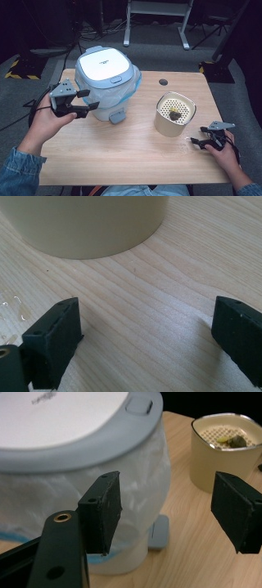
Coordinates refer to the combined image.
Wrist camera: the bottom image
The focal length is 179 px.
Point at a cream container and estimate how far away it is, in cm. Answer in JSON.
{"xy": [222, 453], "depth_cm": 33.1}
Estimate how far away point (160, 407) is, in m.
0.172
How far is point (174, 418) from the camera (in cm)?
70.1
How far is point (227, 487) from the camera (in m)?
0.093
